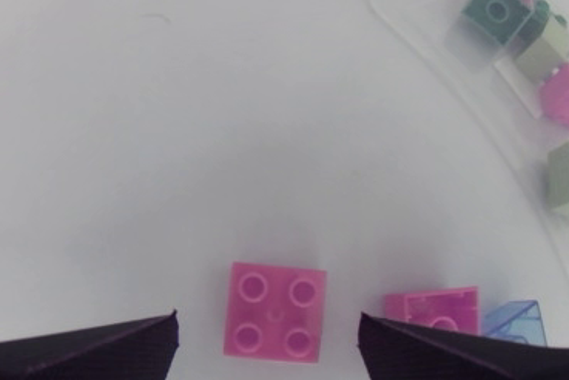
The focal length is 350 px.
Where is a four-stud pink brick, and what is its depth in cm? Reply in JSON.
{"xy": [276, 312], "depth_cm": 11.0}
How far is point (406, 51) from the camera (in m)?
0.152
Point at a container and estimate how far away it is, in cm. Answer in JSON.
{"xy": [443, 68], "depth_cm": 15.0}
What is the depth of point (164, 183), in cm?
13.7
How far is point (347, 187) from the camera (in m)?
0.138
